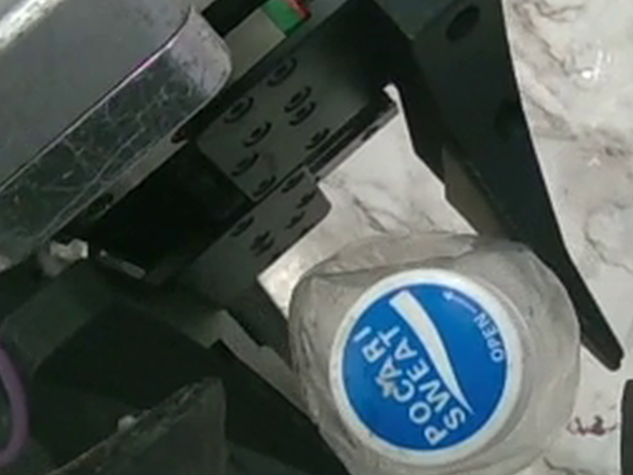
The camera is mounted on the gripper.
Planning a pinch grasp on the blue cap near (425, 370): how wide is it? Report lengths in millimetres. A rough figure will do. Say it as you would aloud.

twenty-eight millimetres

